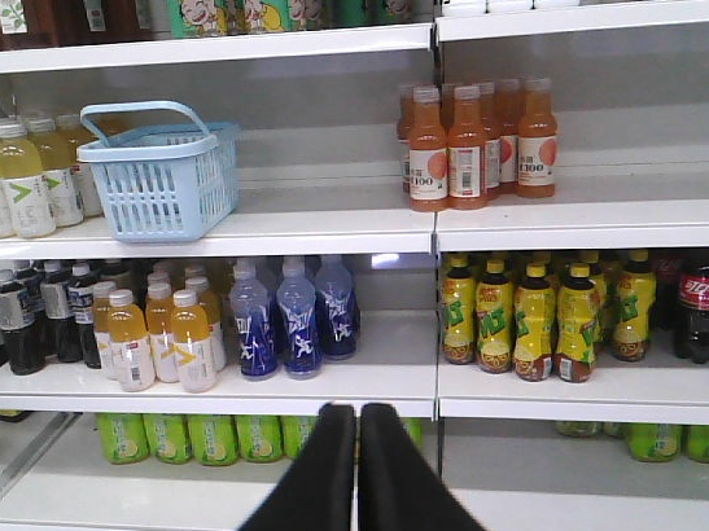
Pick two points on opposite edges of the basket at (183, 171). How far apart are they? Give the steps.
Actual size ≈ 24.9 cm
Endpoints: (92, 171), (235, 171)
Apparent size = 235 - 92 = 143 px
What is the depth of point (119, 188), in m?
0.982
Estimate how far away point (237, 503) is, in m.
1.251
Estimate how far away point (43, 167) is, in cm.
108.8
